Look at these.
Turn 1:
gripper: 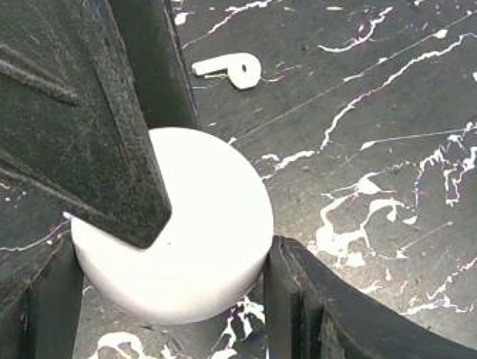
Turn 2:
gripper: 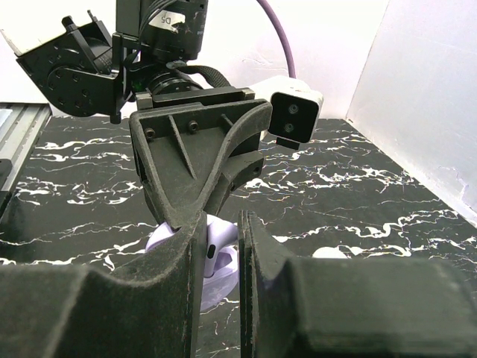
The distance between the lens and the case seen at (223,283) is 15.6 cm.
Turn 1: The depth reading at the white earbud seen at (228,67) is 27.2 cm.
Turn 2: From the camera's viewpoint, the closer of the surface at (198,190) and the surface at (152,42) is the surface at (198,190).
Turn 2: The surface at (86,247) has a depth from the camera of 34.6 cm.
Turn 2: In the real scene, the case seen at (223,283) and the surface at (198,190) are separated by 5.3 cm, point to point.
